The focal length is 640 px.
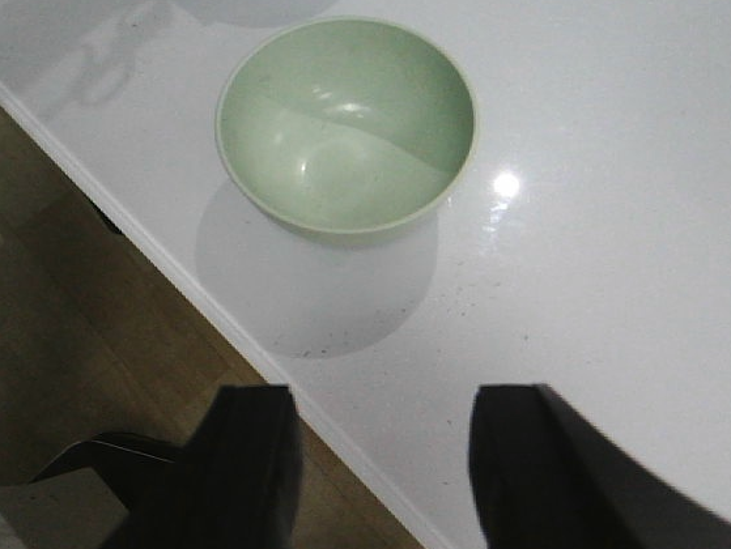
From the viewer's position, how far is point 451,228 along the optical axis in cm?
36.7

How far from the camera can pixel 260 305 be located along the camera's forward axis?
349 millimetres

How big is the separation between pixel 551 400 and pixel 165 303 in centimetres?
109.5

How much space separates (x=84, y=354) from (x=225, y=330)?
856 mm

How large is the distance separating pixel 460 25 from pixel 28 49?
11.13 inches

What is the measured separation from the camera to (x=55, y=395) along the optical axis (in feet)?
3.508

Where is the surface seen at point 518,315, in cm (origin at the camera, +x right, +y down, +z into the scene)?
(8.3, 2.2, 34.8)

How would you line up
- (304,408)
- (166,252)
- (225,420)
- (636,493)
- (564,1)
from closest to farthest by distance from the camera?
1. (636,493)
2. (225,420)
3. (304,408)
4. (166,252)
5. (564,1)

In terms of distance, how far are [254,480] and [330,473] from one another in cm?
99.6

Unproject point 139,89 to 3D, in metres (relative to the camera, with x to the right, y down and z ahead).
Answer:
(-0.142, -0.116, 0.405)

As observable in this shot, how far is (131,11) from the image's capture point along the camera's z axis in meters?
0.431

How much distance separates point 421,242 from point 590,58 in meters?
0.177

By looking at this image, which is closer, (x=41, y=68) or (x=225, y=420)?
(x=225, y=420)

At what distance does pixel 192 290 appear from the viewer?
353 millimetres

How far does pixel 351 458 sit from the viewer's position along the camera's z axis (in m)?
0.319

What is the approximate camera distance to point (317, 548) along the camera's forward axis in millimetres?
998

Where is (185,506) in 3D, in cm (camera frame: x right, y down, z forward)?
(-2.2, 2.9, 8.1)

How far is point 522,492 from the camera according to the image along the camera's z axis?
83mm

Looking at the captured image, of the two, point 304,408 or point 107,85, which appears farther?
point 107,85

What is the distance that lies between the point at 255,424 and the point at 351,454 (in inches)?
9.14

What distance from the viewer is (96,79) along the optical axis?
0.408 m

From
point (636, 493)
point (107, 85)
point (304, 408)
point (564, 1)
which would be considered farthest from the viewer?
point (564, 1)

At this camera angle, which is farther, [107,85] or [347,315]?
[107,85]
